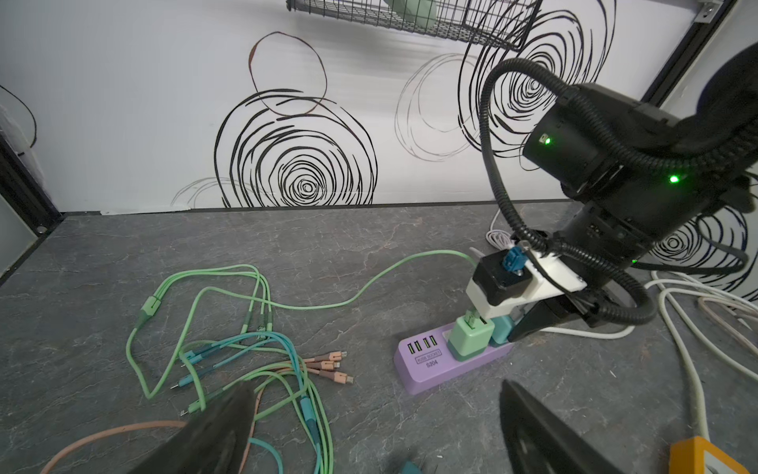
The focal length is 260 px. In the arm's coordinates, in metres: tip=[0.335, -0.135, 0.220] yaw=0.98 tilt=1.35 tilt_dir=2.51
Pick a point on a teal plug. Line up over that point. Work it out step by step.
Teal plug: pixel (502, 328)
Spot straight below the gripper: below the image
Gap right in the image: about 0.169 m
Gap up in the image: about 0.130 m
Image right, in the arm's axes = (cos(yaw), sin(yaw)) = (cos(0.98), sin(0.98)) = (0.557, 0.830)
Image up, in the arm's axes = (-sin(yaw), cos(yaw)) = (-0.830, 0.557)
Move = gap right * image right + gap up * image up = 0.169 * (0.557, 0.830) + 0.130 * (-0.830, 0.557) = (-0.014, 0.213) m
Goal = tip + move = (0.335, -0.135) + (-0.014, 0.213) = (0.321, 0.078) m
Distance to move = sqrt((-0.014)^2 + 0.213^2) = 0.213 m
Already lined up (within 0.02 m)? 0.213 >= 0.02, so no
